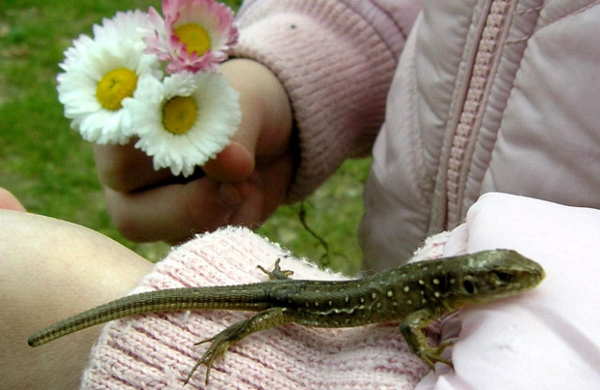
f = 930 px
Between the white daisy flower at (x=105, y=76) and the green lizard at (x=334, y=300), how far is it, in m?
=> 0.079 meters
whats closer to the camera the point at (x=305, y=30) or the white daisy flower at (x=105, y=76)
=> the white daisy flower at (x=105, y=76)
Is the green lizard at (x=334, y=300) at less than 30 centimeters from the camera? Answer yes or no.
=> yes
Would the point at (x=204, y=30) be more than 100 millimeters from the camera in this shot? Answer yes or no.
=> yes
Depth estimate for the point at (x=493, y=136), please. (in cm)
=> 23.2 centimeters
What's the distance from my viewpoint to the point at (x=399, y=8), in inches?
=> 11.6 inches
